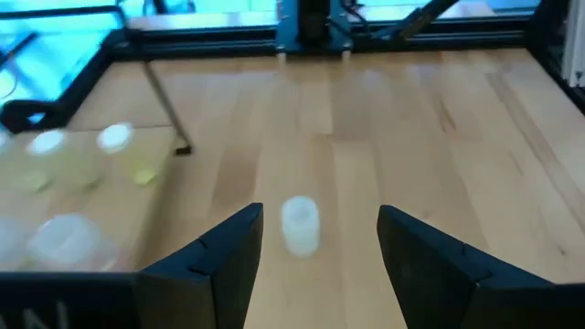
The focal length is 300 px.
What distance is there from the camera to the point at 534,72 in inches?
17.63

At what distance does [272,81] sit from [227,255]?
0.427 m

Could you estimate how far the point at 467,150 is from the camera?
35.9cm

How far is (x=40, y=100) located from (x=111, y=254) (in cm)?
32.2

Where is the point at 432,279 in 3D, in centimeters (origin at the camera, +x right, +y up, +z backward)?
(3.3, -2.7, -7.1)

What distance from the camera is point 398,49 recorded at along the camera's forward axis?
49.4 centimetres

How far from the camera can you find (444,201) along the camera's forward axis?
316mm

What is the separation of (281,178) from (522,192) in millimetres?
266

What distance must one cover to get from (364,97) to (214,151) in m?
0.225

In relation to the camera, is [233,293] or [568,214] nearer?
[233,293]

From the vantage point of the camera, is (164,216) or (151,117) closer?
(164,216)

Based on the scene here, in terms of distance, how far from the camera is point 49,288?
0.035m

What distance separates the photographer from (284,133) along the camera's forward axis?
392 mm

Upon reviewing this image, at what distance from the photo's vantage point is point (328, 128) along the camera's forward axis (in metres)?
0.394

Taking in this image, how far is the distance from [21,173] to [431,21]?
0.562 meters

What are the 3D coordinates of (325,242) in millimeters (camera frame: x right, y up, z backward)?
(31, -75, -296)

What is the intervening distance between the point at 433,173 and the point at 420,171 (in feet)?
0.047

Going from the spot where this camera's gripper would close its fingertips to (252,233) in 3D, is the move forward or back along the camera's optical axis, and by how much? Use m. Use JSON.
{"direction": "back", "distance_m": 0.028}

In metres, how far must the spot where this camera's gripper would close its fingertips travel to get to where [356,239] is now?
0.200

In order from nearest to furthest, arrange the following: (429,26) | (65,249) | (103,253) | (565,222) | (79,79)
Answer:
(65,249), (103,253), (565,222), (79,79), (429,26)

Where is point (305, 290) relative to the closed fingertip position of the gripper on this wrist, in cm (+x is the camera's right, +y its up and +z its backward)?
(-0.1, -9.3, -15.9)

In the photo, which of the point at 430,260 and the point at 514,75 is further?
the point at 514,75

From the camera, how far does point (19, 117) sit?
1.343 ft

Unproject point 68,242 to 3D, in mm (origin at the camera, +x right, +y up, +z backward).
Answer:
(-151, -50, -194)

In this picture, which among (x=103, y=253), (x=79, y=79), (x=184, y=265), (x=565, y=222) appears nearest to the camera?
(x=184, y=265)

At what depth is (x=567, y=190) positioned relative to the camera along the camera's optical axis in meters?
0.317

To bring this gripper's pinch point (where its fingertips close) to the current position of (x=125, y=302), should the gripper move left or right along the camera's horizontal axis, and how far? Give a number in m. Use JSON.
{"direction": "left", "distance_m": 0.030}
